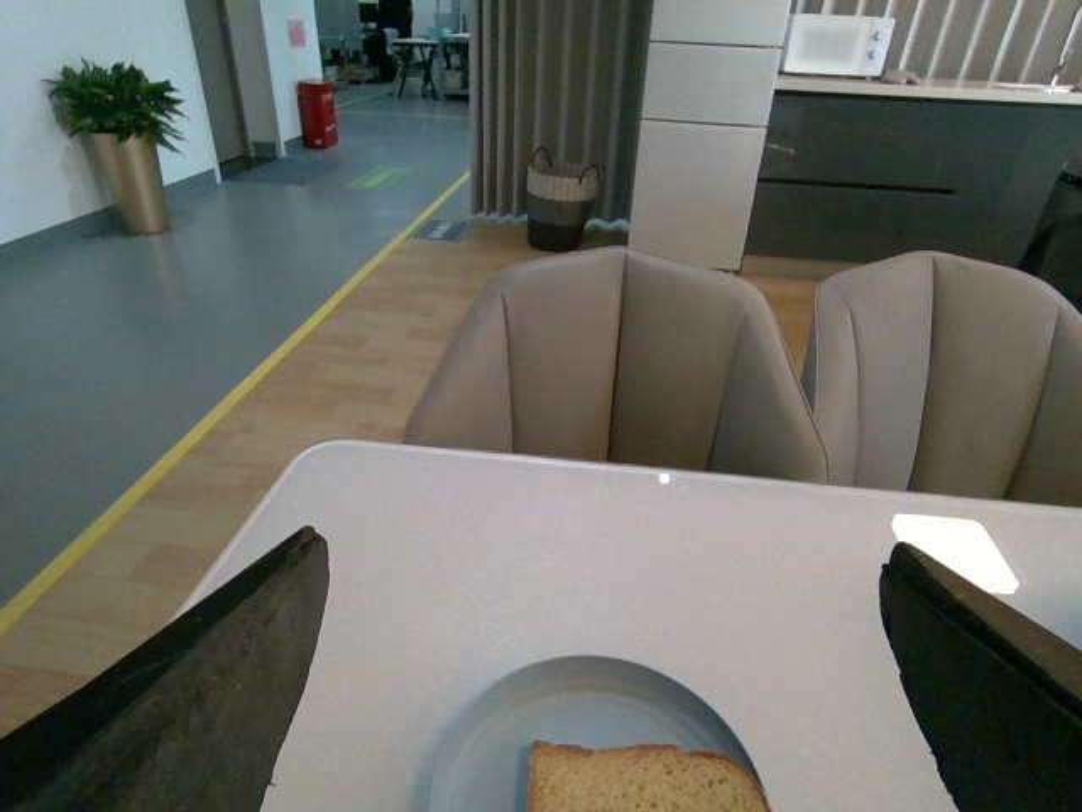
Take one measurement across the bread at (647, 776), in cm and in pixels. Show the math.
True size ≈ 13.1 cm
Edges: (530, 776), (751, 776)
Size in pixels = 751 − 530 = 221 px
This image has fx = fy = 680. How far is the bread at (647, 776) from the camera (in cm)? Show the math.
Depth = focal length × true size / size in pixels = 680 × 13.1 / 221 = 40.3 cm
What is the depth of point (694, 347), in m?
0.779
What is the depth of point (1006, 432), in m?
0.809
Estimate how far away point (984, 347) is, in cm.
79.8
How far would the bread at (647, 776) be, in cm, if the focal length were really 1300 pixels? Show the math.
Depth = focal length × true size / size in pixels = 1300 × 13.1 / 221 = 77.1 cm
